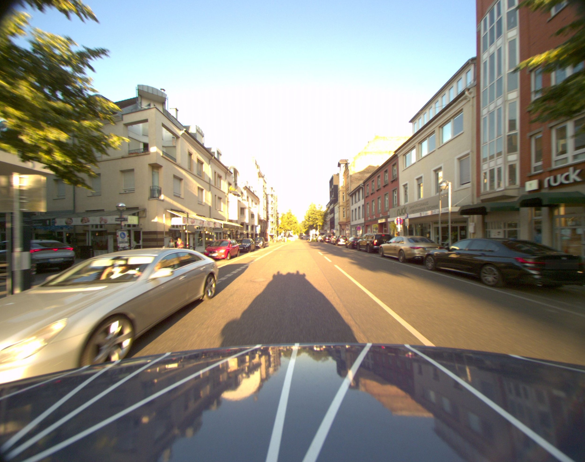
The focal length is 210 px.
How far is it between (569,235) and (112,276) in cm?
1466

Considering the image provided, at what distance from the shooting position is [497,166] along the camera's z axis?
1027 centimetres

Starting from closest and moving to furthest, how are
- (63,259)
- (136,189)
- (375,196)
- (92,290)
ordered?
(92,290) → (63,259) → (136,189) → (375,196)

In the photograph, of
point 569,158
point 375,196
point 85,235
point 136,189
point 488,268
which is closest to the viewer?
point 488,268

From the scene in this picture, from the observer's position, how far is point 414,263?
12.3 metres

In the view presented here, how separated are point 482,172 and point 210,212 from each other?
889 inches

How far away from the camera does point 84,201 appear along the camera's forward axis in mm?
16882

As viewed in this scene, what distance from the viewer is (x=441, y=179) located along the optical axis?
15859mm

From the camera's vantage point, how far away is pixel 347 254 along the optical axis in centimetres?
1802

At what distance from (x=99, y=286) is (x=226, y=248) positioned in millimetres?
11260

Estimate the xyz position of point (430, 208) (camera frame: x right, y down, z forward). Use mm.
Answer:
(9458, -1556, 14413)

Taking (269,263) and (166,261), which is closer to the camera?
(166,261)

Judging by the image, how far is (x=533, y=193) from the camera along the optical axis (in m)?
8.95

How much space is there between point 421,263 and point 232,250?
12321mm

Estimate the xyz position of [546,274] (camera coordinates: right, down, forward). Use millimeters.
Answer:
(6286, 1069, 5106)

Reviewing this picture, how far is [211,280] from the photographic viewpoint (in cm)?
567

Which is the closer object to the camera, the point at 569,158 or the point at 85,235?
the point at 569,158

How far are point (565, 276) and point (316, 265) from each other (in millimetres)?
8108

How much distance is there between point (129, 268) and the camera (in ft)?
12.6

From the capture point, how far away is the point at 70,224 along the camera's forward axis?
1542 centimetres

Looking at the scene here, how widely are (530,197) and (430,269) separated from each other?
18.1 ft

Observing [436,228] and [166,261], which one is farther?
[436,228]

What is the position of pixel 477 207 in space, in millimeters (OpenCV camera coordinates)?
(9054, -1122, 10273)
